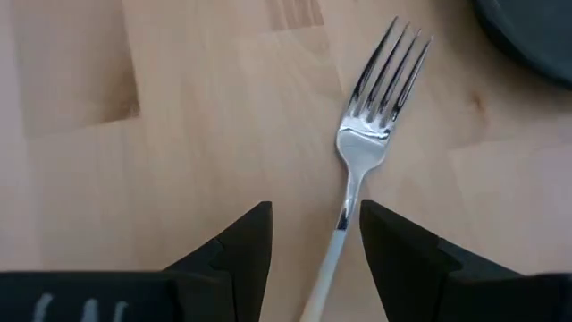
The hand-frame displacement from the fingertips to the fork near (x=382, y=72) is 4.1 cm right, 4.6 cm up and 6.8 cm forward.
